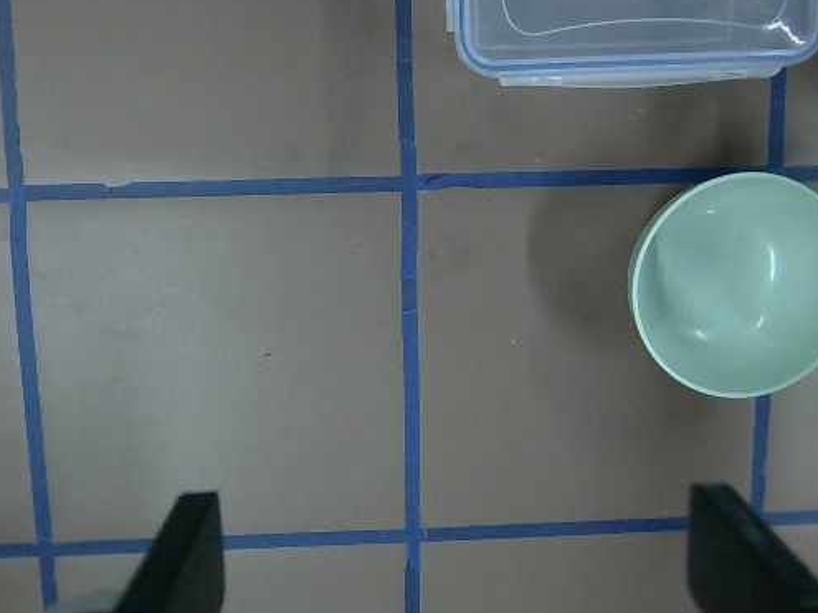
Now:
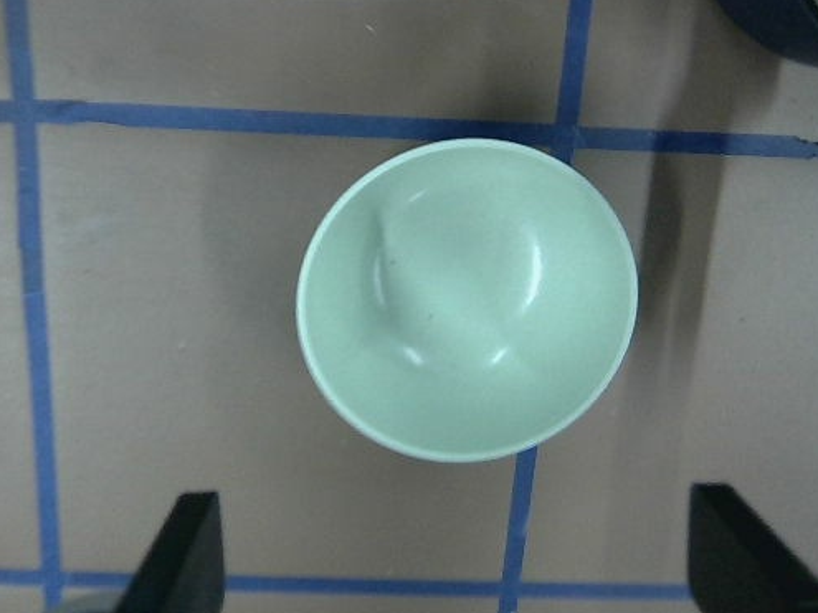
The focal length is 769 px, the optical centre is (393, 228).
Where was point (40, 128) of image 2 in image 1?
[419, 193]
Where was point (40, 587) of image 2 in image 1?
[404, 543]
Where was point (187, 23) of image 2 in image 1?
[520, 117]
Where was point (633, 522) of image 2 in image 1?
out of view
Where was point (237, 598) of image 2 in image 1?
[554, 541]
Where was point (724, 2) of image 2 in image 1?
out of view
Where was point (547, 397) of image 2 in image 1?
[794, 351]
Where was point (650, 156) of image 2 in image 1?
out of view
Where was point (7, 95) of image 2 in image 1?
[398, 172]
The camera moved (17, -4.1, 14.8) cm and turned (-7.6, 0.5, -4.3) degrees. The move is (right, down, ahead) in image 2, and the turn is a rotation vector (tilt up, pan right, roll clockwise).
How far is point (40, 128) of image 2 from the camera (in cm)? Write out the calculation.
Match in image 1: (419, 193)
Lens distortion: small
Corrected for the turn = (419, 193) rotated by (7.6, -0.5, 4.3) degrees = (419, 92)
Parallax in x = 419 − 40 = 379 px
Pixels from centre = 419 − 393 = 26 px
Depth = (focal length × move right − pixels from centre × move ahead) ÷ parallax = (769 × 17 − 26 × 14.8) ÷ 379 = (13073 − 384.8) ÷ 379 = 12688.2 ÷ 379 = 33.5 cm
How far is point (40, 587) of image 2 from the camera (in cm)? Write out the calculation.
Match in image 1: (404, 543)
Lens distortion: small
Corrected for the turn = (404, 543) rotated by (7.6, -0.5, 4.3) degrees = (378, 429)
Parallax in x = 378 − 40 = 338 px
Pixels from centre = 378 − 393 = -15 px
Depth = (focal length × move right − pixels from centre × move ahead) ÷ parallax = (769 × 17 − (-15) × 14.8) ÷ 338 = (13073 − (-222)) ÷ 338 = 13295 ÷ 338 = 39.3 cm
